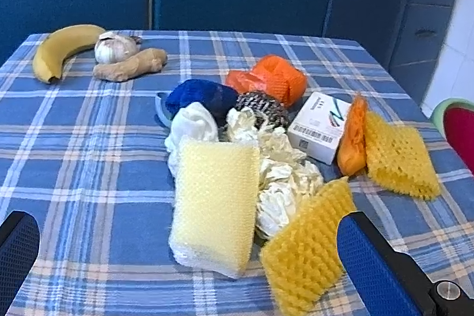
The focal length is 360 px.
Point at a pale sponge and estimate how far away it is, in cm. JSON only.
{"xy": [214, 202], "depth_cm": 21.5}
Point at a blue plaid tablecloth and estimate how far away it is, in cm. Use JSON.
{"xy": [84, 156], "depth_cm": 29.9}
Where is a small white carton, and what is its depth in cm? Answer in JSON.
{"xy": [318, 127], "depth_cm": 31.9}
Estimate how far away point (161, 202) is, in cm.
26.2
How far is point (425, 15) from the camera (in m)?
1.044
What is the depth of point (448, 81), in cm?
121.6
